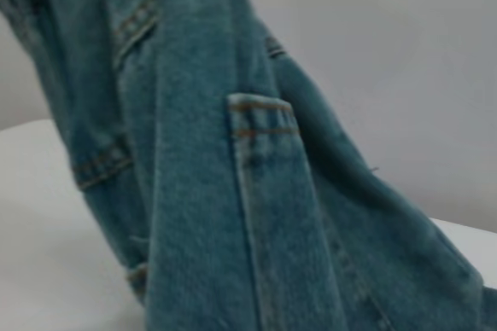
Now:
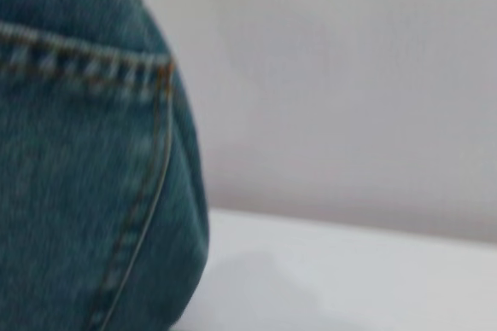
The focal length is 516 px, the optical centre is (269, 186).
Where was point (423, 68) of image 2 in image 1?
out of view
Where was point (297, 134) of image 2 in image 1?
[449, 129]
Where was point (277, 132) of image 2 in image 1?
[424, 125]
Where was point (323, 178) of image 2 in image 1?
[469, 180]
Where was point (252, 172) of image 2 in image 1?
[386, 164]
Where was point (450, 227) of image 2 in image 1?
out of view
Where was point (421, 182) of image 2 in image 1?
out of view
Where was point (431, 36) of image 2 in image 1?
out of view
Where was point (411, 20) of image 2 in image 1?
out of view
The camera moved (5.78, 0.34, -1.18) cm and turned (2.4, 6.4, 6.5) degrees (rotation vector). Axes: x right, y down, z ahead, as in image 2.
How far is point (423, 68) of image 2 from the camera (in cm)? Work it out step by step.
Same point in image 1: out of view, so can't triangulate
Depth ~ 31.9 cm
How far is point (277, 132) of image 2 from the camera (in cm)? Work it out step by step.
Same point in image 1: (424, 125)
Lens distortion: small
Without the rotation = (424, 125) rotated by (-2.4, -6.4, -6.5) degrees = (356, 135)
Disparity in x = 356 - 277 = 79 px
Pixels from centre = 356 - 269 = 87 px
Depth = (focal length * move right - pixels from centre * move ahead) / disparity = (516 * 5.78 - 87 * (-1.18)) / 79 = (2982.48 - (-102.66)) / 79 = 3085.14 / 79 = 39.1 cm
